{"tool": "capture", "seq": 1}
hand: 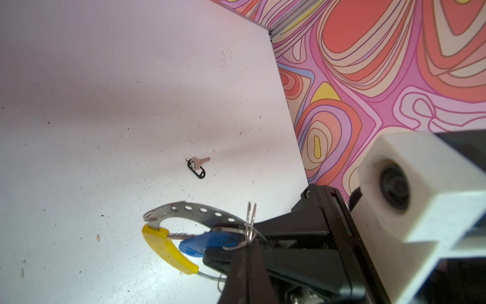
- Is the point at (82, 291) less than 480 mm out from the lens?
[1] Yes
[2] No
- 1
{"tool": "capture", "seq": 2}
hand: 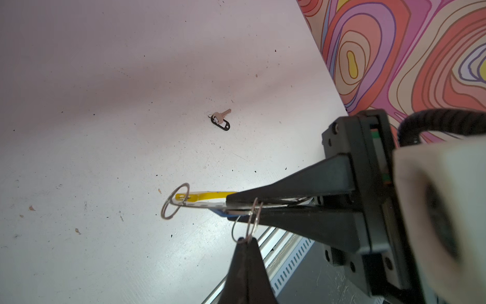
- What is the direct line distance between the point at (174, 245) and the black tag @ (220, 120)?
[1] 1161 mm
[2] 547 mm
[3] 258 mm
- 3
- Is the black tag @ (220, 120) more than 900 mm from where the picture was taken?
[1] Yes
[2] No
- 2
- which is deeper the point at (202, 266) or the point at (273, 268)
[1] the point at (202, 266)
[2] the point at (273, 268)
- 2
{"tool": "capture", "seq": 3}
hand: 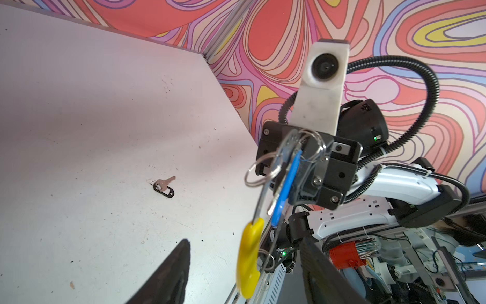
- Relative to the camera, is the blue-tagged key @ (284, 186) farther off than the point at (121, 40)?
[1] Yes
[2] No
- 2
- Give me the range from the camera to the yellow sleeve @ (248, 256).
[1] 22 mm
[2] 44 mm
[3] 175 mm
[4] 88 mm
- 4
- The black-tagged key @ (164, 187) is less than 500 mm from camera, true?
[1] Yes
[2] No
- 1
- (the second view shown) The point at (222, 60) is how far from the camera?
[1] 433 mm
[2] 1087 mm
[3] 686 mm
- 1
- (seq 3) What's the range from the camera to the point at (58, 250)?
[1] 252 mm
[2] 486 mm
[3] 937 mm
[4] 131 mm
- 1
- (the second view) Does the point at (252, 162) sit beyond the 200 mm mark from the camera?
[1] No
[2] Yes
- 2
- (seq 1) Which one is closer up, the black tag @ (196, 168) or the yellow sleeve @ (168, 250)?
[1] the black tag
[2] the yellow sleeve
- 2
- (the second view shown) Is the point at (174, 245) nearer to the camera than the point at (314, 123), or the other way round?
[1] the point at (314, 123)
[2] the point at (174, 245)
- 2
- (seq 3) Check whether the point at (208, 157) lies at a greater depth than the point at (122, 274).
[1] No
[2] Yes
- 2
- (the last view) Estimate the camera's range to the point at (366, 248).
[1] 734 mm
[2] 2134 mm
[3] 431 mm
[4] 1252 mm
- 1
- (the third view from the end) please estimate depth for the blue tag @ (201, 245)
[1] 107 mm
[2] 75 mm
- 1
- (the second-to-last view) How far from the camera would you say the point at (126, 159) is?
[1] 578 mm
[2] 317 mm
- 2
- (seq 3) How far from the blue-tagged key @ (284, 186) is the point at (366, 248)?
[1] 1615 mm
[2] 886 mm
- 2
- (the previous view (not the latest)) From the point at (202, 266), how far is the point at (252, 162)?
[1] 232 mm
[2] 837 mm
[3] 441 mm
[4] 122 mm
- 1
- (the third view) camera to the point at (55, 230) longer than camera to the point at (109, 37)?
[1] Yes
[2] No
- 2
